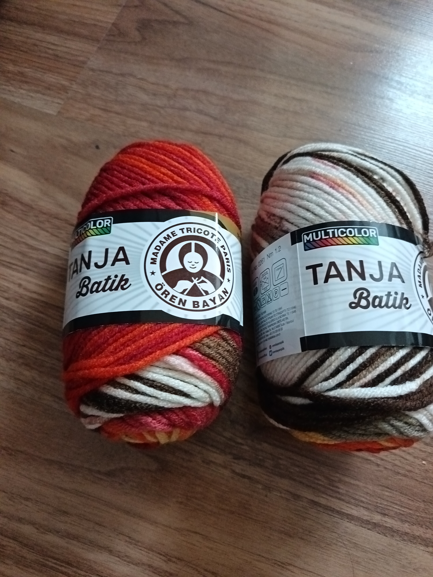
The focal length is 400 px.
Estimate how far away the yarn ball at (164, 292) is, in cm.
21.3
